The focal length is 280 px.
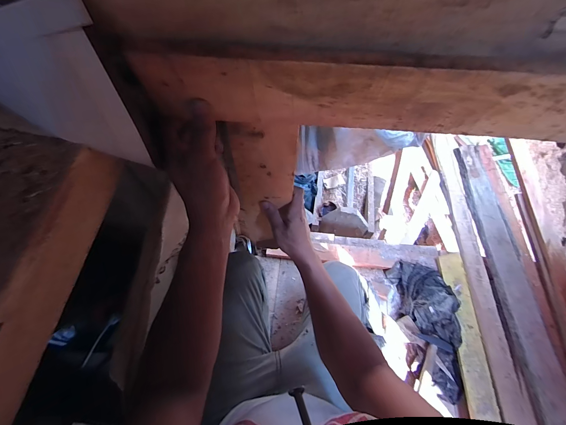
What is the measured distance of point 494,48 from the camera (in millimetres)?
204

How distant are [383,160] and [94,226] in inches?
76.77

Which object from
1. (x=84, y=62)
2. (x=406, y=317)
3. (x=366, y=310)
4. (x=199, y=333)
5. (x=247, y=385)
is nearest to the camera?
(x=84, y=62)

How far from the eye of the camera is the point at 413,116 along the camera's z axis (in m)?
0.27

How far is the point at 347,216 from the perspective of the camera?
1035 millimetres

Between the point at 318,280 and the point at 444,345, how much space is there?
1.842ft

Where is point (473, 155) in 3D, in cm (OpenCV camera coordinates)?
(69.2, -20.8, 101.2)

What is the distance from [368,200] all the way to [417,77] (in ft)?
3.30

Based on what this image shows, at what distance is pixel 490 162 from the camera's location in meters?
0.99

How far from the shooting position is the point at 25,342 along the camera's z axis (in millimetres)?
197

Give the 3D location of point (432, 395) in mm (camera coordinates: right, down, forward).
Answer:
(403, 491, 750)

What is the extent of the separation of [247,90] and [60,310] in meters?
0.24

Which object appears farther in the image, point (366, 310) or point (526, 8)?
point (366, 310)

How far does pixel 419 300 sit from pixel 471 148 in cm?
60.2

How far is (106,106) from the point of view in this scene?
21.5 centimetres

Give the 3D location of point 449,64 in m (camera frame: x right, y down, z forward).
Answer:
(0.125, -0.110, 0.208)

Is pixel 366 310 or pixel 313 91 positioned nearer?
pixel 313 91

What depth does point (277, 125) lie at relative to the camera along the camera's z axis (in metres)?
0.31

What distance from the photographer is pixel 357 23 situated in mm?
193

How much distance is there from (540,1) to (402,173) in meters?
1.99

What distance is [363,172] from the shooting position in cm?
125.2

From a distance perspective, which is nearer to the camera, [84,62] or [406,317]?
[84,62]

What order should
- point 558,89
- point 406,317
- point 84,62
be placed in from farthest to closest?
point 406,317
point 558,89
point 84,62
